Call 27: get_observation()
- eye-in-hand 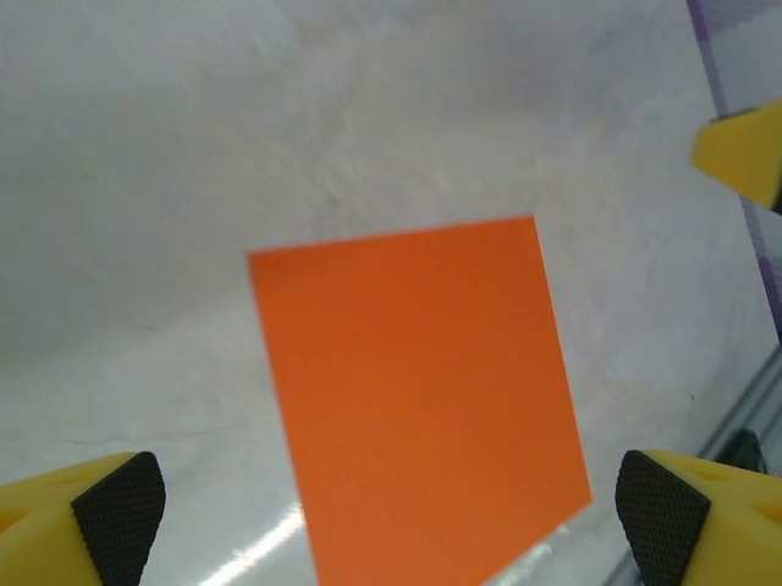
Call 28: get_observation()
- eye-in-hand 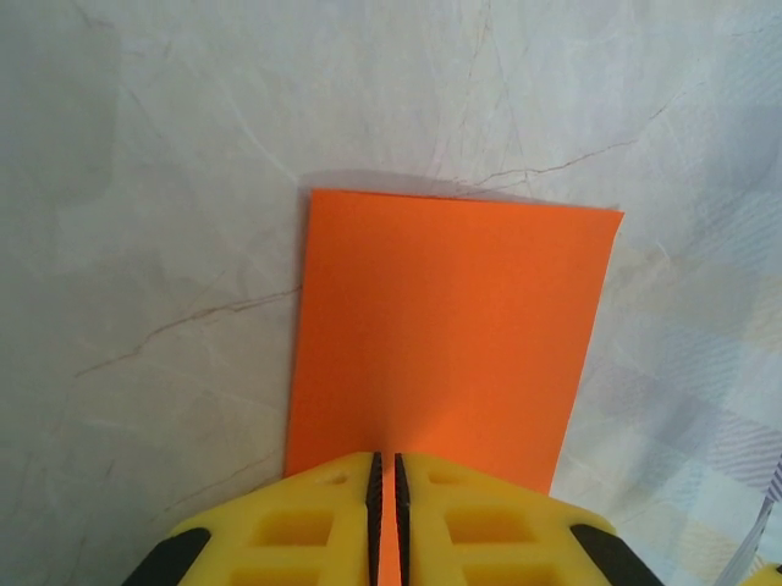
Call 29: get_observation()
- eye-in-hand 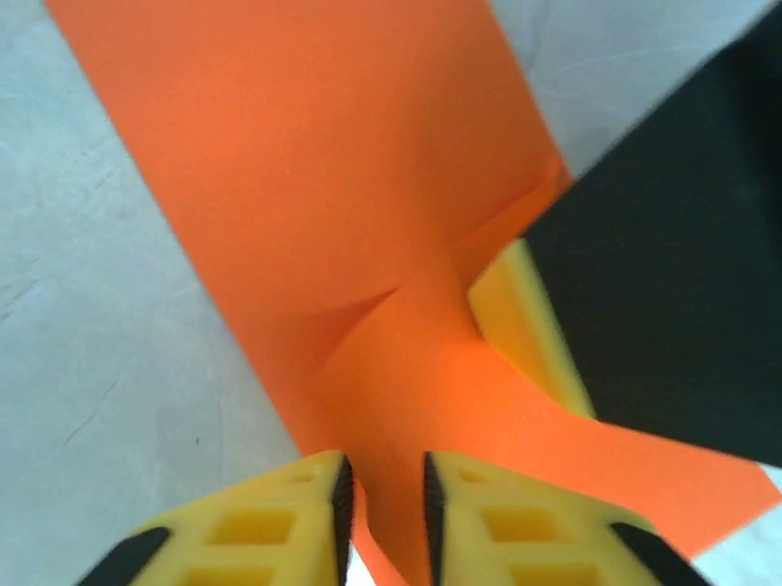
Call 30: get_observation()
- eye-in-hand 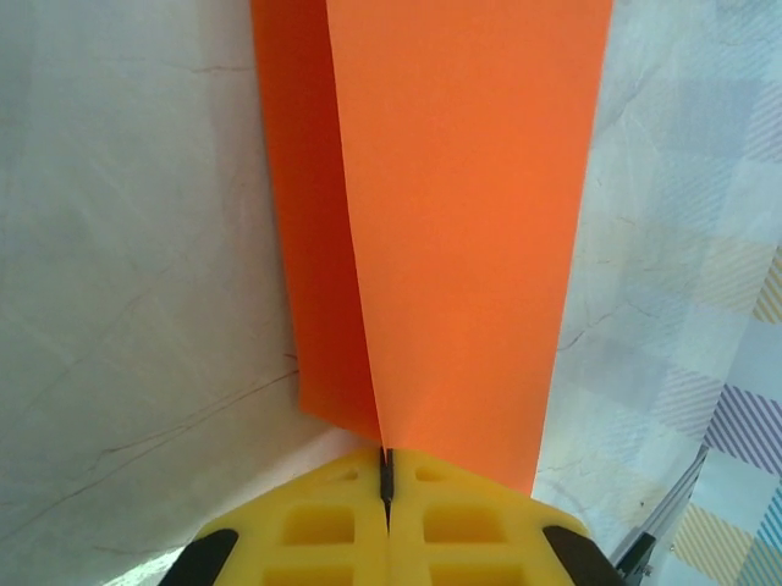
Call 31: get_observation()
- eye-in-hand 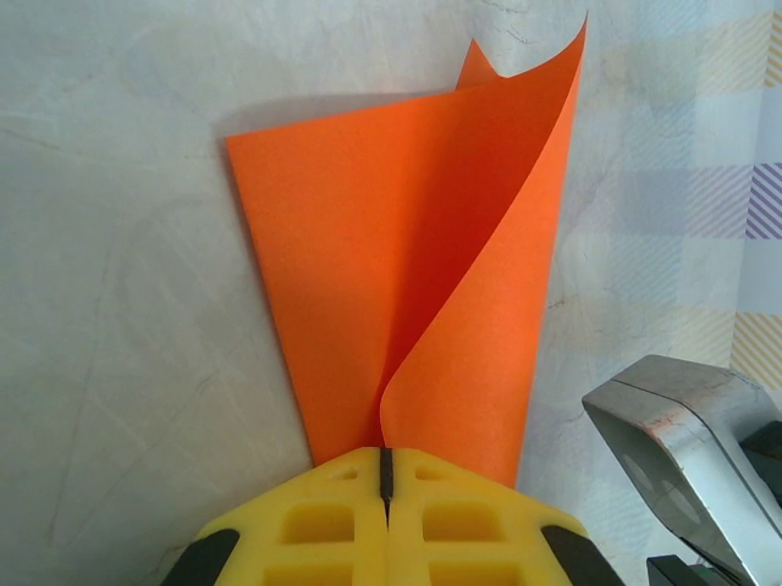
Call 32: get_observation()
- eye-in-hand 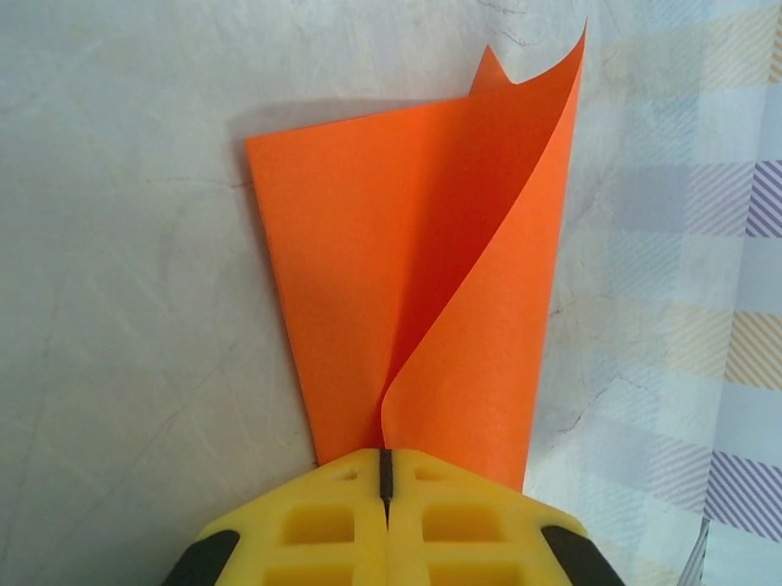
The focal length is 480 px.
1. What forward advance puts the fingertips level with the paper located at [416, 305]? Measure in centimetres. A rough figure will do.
1 cm
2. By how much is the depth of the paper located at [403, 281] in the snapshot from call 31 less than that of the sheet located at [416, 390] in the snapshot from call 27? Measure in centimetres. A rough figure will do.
15 cm
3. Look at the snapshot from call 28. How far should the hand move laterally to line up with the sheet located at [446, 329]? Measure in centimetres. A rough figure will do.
1 cm right
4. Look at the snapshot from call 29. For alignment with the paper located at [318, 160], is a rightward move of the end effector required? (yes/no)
no
